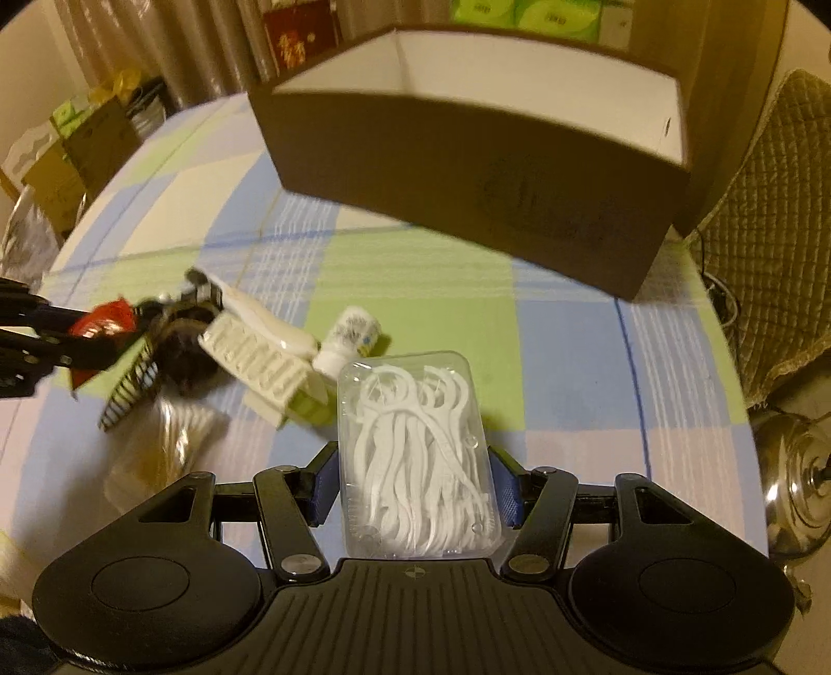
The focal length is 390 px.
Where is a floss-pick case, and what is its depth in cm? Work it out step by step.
Position in the image: (416, 457)
Edges: (339, 462), (487, 453)
Size in the image = sqrt((487 - 339)**2 + (462 - 453)**2) = 148 px
Actual size ~ 4.5 cm
Distance from the camera = focal length * actual size / size in the image = 390 * 4.5 / 148 = 11.9 cm
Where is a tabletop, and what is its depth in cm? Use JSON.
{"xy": [566, 359], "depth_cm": 23.3}
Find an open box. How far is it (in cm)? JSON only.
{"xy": [483, 140], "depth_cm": 20.3}
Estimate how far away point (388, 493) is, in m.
0.11
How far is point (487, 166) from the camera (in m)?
0.22
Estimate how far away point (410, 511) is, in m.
0.10
